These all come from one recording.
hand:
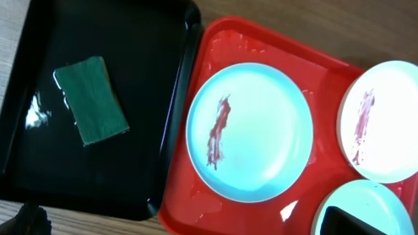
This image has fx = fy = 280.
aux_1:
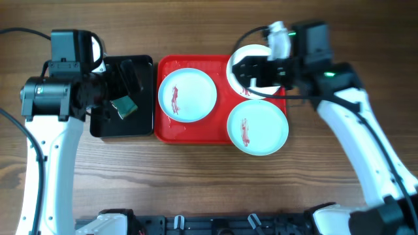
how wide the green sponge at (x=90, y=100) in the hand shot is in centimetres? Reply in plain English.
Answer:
The span of the green sponge at (x=90, y=100) in the hand shot from edge to edge is 5.0 centimeters.
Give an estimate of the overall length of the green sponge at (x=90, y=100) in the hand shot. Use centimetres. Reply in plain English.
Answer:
Tip to tip, the green sponge at (x=90, y=100) in the hand shot measures about 9.0 centimeters.
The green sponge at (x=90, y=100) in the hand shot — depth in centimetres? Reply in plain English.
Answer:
The green sponge at (x=90, y=100) in the hand shot sits 30.9 centimeters from the camera.
